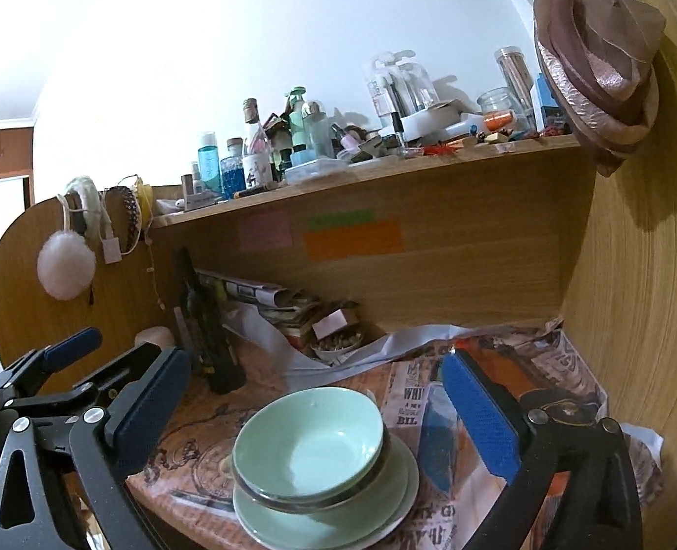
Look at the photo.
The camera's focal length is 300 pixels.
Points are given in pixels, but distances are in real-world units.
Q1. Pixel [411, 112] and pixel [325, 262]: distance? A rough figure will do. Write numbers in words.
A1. Thirty-five centimetres

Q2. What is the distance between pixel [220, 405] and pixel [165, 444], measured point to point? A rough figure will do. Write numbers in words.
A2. Thirteen centimetres

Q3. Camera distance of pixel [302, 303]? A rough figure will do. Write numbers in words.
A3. Sixty-one centimetres

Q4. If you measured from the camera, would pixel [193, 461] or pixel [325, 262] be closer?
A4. Pixel [193, 461]

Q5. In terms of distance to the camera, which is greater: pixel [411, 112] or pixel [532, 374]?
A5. Pixel [411, 112]

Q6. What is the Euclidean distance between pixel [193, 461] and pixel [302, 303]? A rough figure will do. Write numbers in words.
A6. Thirty-seven centimetres

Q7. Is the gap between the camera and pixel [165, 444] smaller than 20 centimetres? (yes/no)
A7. No

